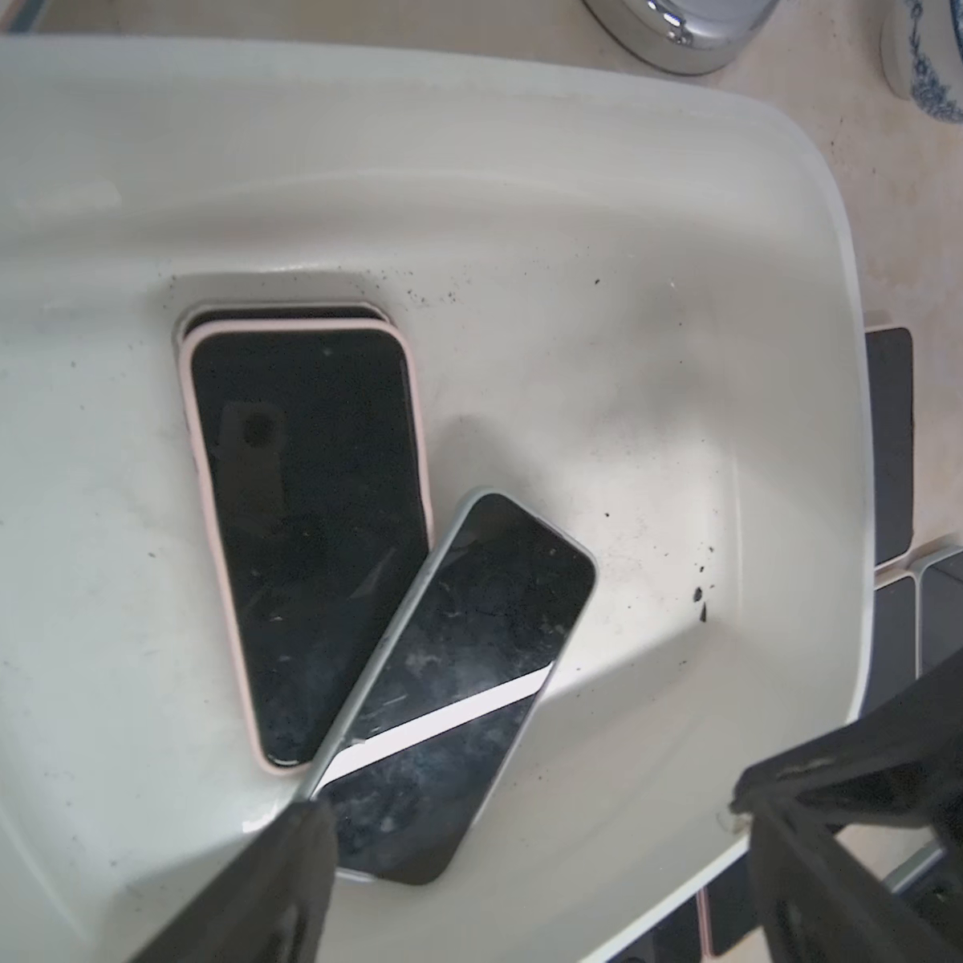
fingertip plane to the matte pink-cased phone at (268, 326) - 13 centimetres
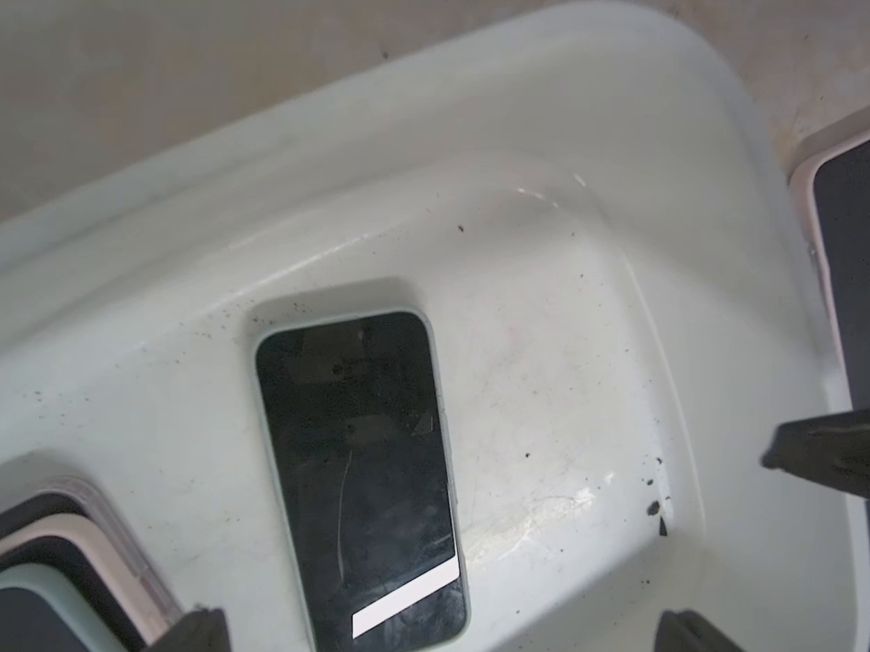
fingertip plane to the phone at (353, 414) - 11 centimetres
